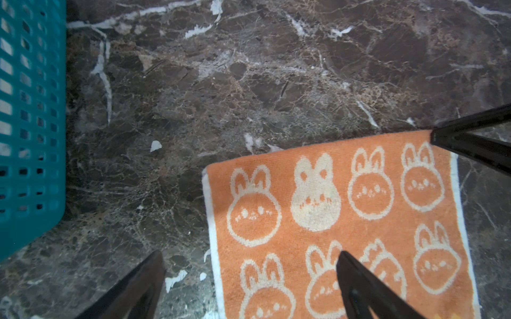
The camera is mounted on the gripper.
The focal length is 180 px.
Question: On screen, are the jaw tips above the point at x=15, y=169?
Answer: No.

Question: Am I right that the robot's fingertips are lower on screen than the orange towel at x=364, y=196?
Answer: Yes.

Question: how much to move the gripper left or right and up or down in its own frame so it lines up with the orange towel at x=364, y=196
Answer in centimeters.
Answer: Move 11.6 centimeters to the right and 2.2 centimeters down.

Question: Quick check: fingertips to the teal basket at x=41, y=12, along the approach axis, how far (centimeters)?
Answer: 9.7 centimeters more.

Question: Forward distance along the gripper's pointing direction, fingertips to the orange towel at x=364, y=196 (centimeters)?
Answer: About 7.9 centimeters along the axis.

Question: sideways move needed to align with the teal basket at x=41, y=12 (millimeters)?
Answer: Best guess: 145 millimeters to the left.

